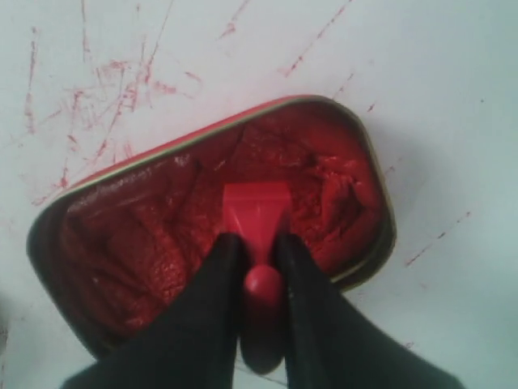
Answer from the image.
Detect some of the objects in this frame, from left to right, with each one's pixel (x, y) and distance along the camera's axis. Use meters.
- red rectangular container: [44, 252], 0.148 m
- red paste: [132, 241], 0.159 m

